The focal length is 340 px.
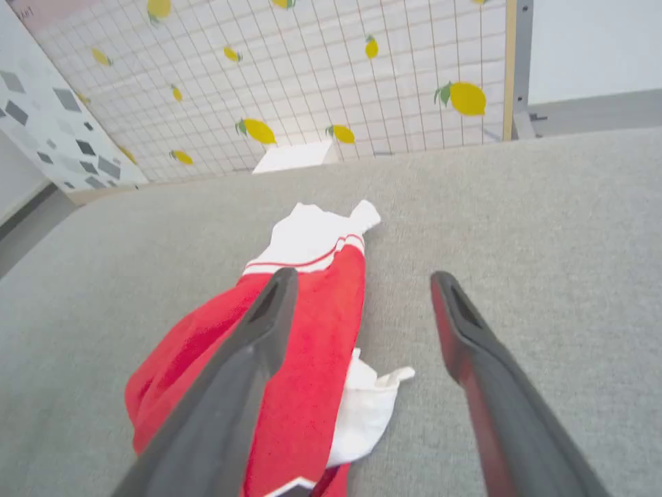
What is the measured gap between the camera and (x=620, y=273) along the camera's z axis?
0.22 meters

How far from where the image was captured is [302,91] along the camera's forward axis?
2.977ft

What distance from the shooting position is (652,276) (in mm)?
214

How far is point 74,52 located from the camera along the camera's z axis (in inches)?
39.50

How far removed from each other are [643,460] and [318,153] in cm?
91.6

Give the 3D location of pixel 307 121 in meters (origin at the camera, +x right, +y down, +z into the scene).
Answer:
(-0.064, -0.361, 0.970)

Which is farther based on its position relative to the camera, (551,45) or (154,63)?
(154,63)

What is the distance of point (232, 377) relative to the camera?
0.07 meters

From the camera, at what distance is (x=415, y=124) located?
0.88 m

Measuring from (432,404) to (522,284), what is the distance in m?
0.11

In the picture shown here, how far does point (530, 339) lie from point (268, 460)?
171 mm

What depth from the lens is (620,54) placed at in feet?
2.56

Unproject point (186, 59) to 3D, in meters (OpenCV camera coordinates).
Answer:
(-0.389, -0.512, 0.930)

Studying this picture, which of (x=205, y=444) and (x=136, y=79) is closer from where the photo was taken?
(x=205, y=444)

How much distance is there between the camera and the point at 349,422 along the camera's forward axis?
0.19 meters

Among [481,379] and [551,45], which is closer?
[481,379]

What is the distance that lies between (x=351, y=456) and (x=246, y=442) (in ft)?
0.48

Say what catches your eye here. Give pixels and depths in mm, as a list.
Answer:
- garment (317, 324): 221 mm
